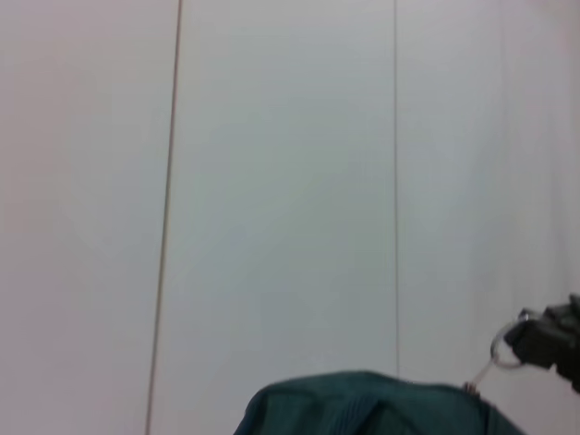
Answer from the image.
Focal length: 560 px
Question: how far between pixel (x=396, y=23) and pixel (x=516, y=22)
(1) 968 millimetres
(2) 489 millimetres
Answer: (2) 489 millimetres

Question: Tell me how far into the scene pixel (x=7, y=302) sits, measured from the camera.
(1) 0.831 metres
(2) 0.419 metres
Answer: (2) 0.419 metres

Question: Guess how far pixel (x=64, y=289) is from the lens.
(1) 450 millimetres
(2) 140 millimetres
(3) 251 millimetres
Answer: (1) 450 millimetres

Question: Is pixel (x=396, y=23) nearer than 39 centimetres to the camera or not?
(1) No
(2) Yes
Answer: (1) No

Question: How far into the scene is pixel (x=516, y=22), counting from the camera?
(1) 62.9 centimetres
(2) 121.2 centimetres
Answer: (2) 121.2 centimetres

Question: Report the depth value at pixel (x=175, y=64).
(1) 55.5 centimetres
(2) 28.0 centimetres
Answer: (1) 55.5 centimetres

